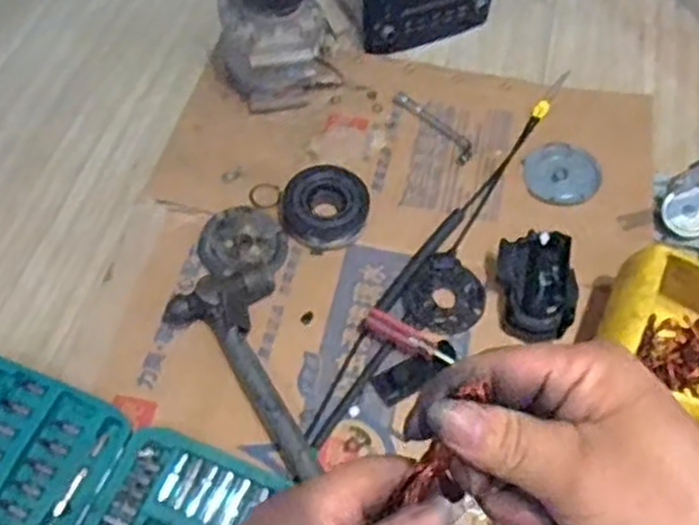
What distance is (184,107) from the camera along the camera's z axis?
43.47 inches

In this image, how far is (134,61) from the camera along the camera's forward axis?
1.175 metres

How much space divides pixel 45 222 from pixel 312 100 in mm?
397

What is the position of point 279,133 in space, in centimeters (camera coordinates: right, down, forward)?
(-9.6, -17.8, 107.9)

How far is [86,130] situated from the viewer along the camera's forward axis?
3.584 ft

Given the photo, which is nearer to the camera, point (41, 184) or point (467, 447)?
point (467, 447)

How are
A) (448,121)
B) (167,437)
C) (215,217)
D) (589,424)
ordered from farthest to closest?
(448,121)
(215,217)
(167,437)
(589,424)

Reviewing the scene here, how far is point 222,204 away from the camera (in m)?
0.998

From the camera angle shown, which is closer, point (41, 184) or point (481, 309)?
point (481, 309)

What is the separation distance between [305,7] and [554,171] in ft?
1.290

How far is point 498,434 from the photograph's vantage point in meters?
0.276

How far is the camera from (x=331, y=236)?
96.7 cm

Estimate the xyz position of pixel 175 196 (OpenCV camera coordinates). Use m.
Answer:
(-0.224, -0.085, 1.006)

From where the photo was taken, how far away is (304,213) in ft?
3.158

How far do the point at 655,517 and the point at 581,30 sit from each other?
111.7 cm

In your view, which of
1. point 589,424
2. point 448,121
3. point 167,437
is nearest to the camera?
point 589,424

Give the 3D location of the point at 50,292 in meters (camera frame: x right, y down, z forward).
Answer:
(-0.360, 0.036, 0.943)

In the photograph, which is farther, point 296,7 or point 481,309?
point 296,7

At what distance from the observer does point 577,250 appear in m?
0.949

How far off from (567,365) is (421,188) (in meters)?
0.754

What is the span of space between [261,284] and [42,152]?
0.406m

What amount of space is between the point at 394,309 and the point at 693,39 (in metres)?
0.720

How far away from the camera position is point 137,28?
1.232 meters
